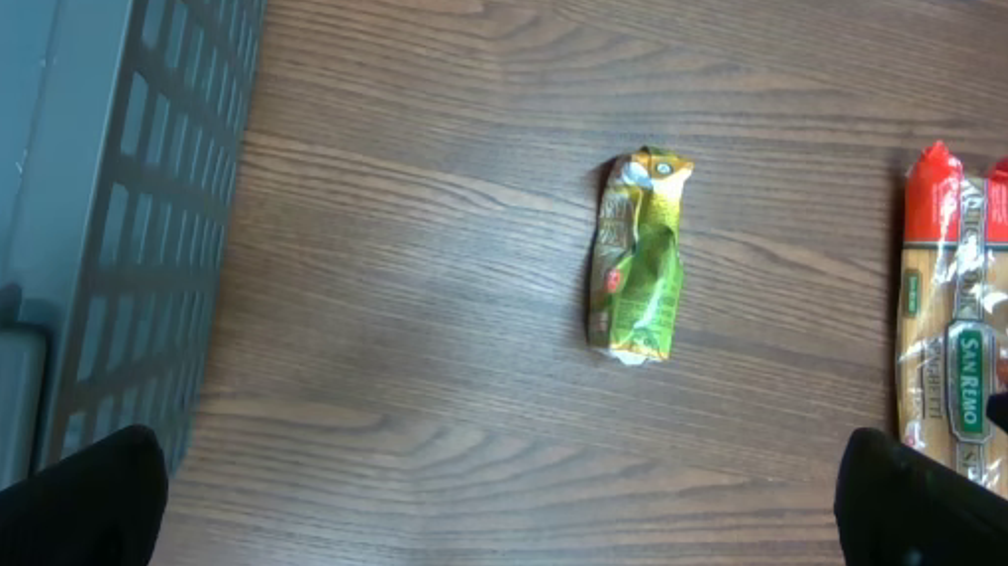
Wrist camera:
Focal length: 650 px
The green snack packet measures 5.5 cm across.
At full length, the green snack packet measures close to 13.5 cm.
The grey plastic basket lies at roughly 17.7 cm from the camera.
The segment joining the green snack packet @ <636, 266> and the grey plastic basket @ <60, 28> has a length of 30.9 cm.
